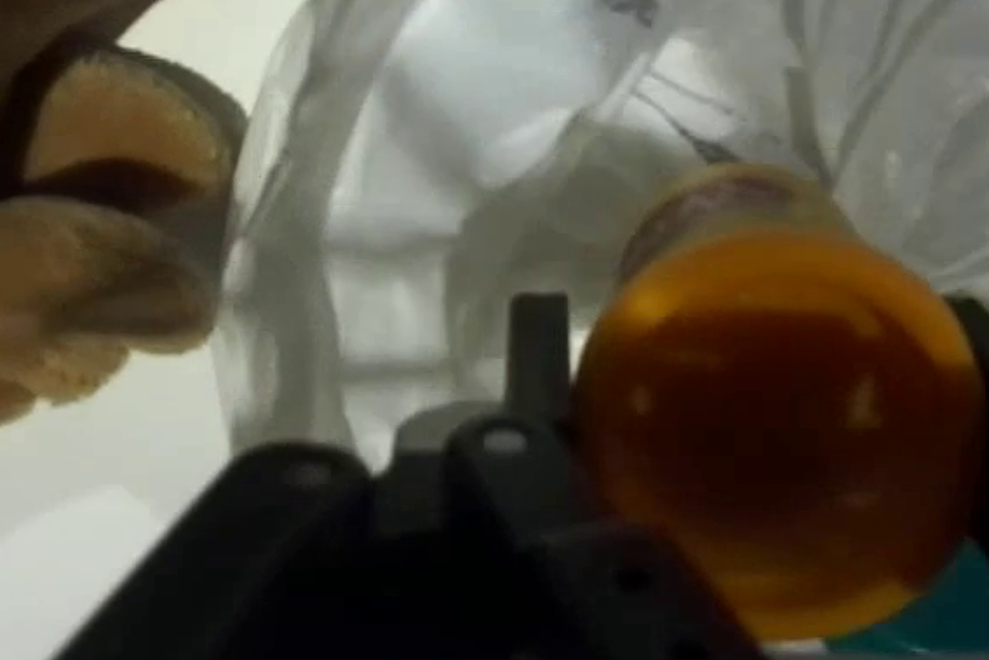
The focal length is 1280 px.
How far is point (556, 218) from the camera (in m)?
0.210
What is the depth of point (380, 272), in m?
0.177
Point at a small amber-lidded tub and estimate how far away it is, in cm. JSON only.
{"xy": [782, 436], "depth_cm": 14.4}
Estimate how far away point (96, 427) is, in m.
0.271
